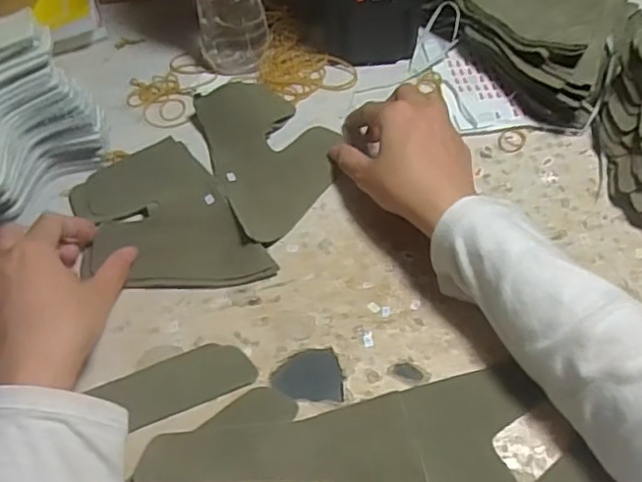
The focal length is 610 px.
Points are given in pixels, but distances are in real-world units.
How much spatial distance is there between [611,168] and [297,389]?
0.874 feet

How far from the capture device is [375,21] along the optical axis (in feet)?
1.57

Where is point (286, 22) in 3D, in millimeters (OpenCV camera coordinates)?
(-31, -195, 542)

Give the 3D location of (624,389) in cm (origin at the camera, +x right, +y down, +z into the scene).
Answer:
(14.2, 6.9, 28.5)

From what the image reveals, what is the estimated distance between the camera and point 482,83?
49.5 centimetres

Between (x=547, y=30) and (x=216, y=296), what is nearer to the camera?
(x=216, y=296)

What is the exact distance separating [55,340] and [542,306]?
25.5cm

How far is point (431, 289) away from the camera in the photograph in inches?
15.39

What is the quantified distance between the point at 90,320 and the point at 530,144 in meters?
0.33

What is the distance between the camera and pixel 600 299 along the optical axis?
1.000ft

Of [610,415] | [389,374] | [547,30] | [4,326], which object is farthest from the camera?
[547,30]

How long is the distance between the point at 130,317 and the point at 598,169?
13.37 inches

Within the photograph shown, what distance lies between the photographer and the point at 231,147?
1.515 feet

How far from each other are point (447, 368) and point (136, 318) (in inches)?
7.80

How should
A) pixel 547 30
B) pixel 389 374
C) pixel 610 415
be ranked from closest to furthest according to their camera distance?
1. pixel 610 415
2. pixel 389 374
3. pixel 547 30

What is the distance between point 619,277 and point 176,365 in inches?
11.17

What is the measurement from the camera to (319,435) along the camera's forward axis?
33.9 cm

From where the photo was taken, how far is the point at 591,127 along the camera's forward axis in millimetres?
456

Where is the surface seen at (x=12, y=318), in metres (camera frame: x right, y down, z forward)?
(-0.164, 0.041, 0.322)

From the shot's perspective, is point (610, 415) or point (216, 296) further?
point (216, 296)

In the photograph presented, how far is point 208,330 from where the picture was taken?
382 millimetres

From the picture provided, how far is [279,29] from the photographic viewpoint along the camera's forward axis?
1.769ft
